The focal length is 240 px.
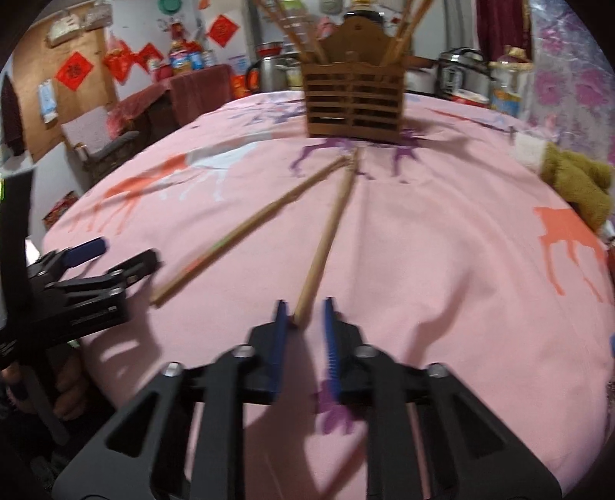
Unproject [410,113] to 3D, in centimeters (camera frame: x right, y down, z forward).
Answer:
(21.5, -27.8, 40.5)

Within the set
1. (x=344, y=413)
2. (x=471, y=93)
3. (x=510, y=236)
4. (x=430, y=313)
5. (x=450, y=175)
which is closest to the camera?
(x=344, y=413)

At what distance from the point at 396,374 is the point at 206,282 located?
0.13 m

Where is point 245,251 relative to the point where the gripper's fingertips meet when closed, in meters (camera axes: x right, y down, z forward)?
(-0.046, -0.033, 0.037)

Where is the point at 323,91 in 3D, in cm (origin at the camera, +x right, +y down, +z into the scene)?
(2.2, -21.4, 27.7)

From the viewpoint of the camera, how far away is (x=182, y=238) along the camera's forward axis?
0.609 ft

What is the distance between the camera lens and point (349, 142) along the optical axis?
0.950ft

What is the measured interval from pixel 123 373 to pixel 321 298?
136 millimetres

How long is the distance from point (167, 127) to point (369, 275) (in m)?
2.16

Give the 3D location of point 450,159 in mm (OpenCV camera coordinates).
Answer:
(181, -110, 245)

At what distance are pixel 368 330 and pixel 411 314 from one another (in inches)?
1.03

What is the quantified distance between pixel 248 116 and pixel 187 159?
0.25 meters

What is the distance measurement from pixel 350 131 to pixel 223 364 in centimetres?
32.1

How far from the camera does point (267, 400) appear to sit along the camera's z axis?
0.07 metres

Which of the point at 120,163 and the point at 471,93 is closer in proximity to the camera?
the point at 471,93

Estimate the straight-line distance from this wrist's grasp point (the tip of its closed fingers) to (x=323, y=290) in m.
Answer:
0.01

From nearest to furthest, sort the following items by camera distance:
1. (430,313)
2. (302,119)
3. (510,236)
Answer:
(430,313), (510,236), (302,119)

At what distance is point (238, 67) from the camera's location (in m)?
1.90

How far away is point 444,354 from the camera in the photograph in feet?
0.32

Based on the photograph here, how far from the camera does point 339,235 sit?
0.17 meters

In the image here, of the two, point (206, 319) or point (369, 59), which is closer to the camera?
point (206, 319)

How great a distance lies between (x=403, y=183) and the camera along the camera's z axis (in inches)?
8.34

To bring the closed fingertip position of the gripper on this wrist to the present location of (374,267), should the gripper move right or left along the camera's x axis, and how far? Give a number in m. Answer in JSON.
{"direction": "right", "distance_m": 0.040}

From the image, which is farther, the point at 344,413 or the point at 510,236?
the point at 510,236

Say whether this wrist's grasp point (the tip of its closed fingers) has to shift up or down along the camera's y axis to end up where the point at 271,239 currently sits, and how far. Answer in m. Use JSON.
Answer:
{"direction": "up", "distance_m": 0.042}

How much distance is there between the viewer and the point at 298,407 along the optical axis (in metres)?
0.09

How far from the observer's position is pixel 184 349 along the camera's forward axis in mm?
113
